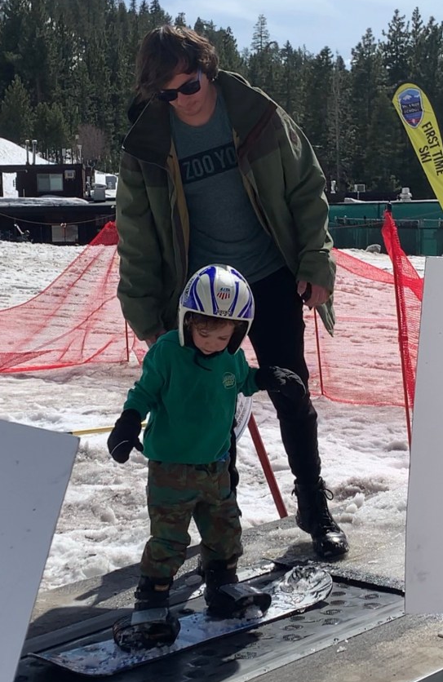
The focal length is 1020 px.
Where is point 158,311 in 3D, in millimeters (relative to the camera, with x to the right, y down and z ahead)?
(-228, -108, 3708)

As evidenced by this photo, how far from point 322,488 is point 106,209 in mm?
39535

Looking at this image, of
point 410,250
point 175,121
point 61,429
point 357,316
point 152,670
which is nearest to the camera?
point 152,670

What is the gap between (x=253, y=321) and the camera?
368cm

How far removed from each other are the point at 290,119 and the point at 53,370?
5.19 m

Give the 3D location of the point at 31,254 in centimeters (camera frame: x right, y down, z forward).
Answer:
(-350, -160, 1875)

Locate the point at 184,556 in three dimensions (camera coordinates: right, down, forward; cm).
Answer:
(-11, 65, 310)

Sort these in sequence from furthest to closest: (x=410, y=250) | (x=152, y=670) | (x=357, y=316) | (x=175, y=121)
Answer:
(x=410, y=250), (x=357, y=316), (x=175, y=121), (x=152, y=670)

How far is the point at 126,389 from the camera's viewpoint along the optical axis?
25.3 feet

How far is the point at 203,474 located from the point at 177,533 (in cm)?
19

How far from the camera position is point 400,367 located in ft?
28.3

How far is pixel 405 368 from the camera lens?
5.37 meters

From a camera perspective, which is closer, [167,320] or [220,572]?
[220,572]

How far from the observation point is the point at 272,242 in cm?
366

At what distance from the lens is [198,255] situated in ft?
11.8

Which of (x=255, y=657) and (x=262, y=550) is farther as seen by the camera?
(x=262, y=550)

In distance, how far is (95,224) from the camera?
4041cm

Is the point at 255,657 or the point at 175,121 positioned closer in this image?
the point at 255,657

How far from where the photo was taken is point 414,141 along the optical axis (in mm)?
13397

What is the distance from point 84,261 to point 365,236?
67.9 ft

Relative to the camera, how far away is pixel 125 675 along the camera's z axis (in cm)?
274

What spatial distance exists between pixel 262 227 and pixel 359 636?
1445mm

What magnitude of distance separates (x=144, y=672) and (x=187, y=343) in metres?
0.94
